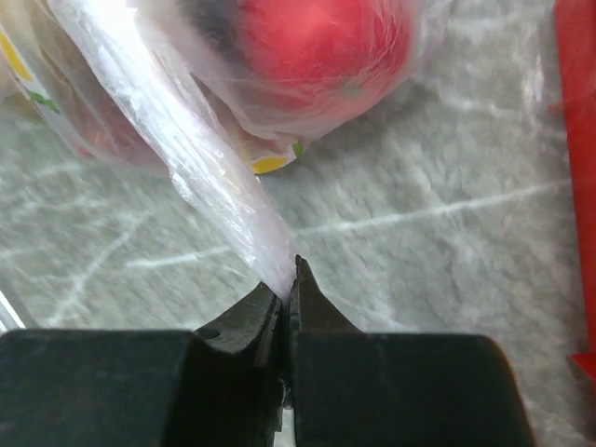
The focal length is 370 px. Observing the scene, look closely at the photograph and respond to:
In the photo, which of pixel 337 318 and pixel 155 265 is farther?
pixel 155 265

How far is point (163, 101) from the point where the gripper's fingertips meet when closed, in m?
0.079

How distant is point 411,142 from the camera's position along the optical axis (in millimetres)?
223

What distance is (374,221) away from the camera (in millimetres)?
235

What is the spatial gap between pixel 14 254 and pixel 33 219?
37 mm

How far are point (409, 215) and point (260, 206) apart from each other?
0.467ft

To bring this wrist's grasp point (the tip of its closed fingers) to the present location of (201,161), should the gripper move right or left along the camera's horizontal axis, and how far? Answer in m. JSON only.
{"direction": "left", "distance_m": 0.024}

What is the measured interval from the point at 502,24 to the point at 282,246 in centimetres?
19.0

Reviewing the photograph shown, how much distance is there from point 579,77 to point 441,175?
8.2 centimetres

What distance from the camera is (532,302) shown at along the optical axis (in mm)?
225

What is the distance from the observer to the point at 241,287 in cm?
25.9

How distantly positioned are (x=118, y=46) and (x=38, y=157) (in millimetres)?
231

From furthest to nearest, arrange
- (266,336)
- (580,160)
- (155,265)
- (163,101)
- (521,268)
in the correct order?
(155,265) > (521,268) > (580,160) > (163,101) > (266,336)

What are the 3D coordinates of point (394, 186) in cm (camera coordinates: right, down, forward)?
(5.6, -2.2, 22.9)

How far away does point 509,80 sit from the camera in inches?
8.20

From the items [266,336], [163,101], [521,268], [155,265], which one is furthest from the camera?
[155,265]

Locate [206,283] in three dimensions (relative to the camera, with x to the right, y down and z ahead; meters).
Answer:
(-0.071, 0.045, 0.263)

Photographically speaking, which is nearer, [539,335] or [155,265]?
[539,335]

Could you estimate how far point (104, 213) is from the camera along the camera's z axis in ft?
0.885

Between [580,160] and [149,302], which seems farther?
[149,302]

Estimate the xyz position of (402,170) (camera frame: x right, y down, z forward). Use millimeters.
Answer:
(60, -31, 227)

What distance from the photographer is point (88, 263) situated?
279 millimetres

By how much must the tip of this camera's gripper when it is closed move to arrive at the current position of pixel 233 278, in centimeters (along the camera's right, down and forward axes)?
(-4.5, 2.2, 10.9)

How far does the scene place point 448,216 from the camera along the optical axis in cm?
22.6

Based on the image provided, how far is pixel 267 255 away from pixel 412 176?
143mm

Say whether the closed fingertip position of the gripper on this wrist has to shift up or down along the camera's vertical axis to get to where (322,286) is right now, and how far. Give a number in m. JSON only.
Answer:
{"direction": "down", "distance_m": 0.025}

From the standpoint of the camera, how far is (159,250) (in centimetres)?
26.6
